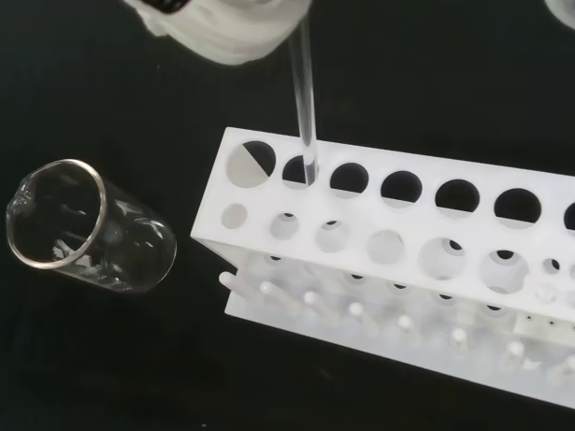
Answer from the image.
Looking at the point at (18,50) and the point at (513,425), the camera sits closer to the point at (513,425).
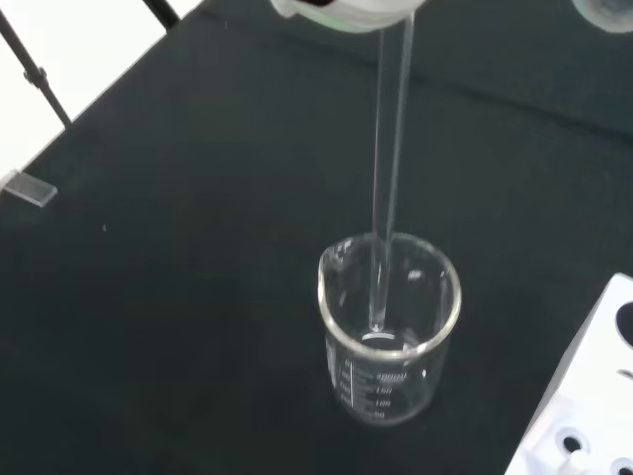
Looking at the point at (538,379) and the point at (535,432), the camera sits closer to the point at (535,432).
